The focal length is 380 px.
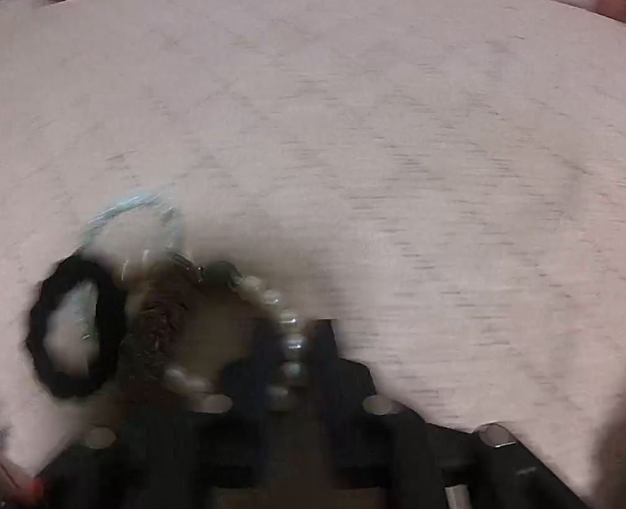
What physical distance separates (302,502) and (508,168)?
0.17 m

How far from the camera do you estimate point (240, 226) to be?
0.15 metres

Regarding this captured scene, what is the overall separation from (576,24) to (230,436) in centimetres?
44.1

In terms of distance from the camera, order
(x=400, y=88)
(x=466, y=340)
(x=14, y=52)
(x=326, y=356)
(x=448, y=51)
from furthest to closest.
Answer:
(x=14, y=52) → (x=448, y=51) → (x=400, y=88) → (x=466, y=340) → (x=326, y=356)

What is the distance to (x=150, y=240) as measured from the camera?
0.475ft

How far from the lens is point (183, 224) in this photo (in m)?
0.15

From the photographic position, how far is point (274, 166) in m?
0.16

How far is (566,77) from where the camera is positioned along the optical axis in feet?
0.68

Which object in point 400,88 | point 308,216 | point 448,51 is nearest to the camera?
point 308,216

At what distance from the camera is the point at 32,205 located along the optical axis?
0.503ft

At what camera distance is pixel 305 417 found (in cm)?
11.6

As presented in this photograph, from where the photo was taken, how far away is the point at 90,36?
0.793 feet

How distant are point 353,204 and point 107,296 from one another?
0.10m

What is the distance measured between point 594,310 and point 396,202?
10.0 centimetres

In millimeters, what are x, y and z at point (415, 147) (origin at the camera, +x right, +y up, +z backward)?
(48, 50, -169)

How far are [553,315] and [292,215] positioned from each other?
0.373 ft

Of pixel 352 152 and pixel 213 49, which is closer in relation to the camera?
pixel 352 152

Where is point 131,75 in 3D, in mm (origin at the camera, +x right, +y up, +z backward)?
(-116, 114, -204)

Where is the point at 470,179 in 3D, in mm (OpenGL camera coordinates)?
(72, 33, -160)

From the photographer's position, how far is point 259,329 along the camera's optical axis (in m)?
0.11

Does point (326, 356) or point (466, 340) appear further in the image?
point (466, 340)

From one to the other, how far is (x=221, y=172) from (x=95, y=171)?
67 mm

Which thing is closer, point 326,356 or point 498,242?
point 326,356
